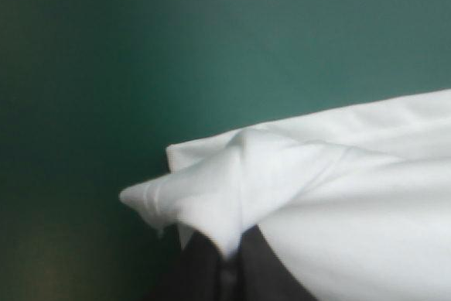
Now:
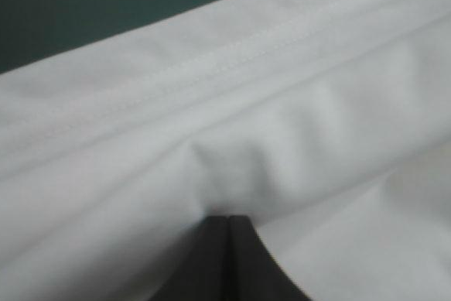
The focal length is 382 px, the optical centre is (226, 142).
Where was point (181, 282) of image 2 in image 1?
on the gripper
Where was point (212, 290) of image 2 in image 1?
on the gripper
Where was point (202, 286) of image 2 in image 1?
on the gripper
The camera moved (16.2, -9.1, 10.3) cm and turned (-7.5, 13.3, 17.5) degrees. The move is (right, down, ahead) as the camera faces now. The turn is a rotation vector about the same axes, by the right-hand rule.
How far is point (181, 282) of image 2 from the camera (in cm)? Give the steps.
Same point in image 1: it moves with the camera, so can't triangulate
Depth ≈ 8.0 cm
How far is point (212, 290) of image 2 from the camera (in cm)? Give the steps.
Same point in image 1: it moves with the camera, so can't triangulate
Depth ≈ 7.7 cm
